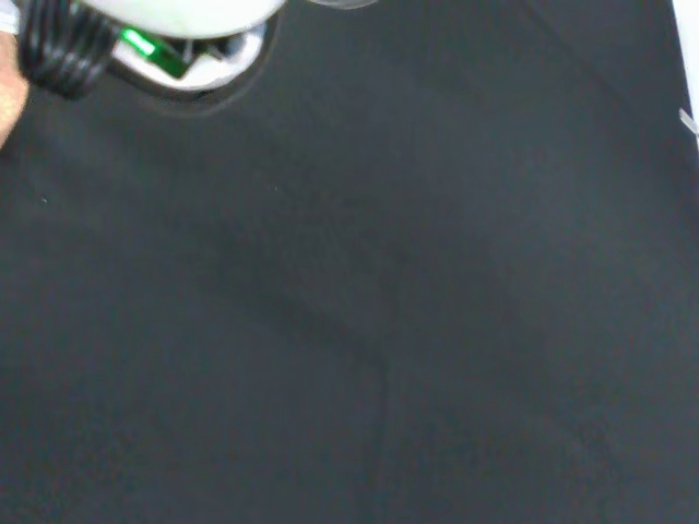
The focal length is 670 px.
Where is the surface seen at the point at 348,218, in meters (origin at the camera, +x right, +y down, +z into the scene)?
(-0.002, -0.027, 0.407)

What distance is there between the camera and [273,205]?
0.371 metres

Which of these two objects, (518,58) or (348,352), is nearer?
(348,352)

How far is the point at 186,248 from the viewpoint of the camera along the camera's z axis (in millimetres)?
327

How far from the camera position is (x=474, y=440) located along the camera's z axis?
16.60 inches

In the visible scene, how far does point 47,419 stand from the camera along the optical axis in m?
0.264

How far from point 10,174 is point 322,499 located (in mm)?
209

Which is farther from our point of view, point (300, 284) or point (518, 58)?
point (518, 58)

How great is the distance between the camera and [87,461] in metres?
0.269

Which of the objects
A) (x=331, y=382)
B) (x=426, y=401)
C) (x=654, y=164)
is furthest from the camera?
(x=654, y=164)

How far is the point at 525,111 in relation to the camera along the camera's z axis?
59.3 cm

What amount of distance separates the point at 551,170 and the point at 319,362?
330 mm

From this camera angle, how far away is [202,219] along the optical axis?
33.8cm

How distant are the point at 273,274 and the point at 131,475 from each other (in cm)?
12.3

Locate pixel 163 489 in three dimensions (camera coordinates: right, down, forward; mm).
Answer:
(-80, 96, 285)

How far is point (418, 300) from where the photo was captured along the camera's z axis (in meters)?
0.427

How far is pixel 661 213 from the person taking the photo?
720 mm

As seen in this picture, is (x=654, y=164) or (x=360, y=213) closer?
(x=360, y=213)

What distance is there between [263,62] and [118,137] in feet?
0.373

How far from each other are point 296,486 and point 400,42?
329 mm

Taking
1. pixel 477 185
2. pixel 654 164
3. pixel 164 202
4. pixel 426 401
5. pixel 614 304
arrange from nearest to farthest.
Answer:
pixel 164 202 < pixel 426 401 < pixel 477 185 < pixel 614 304 < pixel 654 164

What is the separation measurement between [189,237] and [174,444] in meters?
0.099

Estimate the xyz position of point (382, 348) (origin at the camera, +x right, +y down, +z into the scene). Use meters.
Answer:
(0.018, 0.051, 0.393)
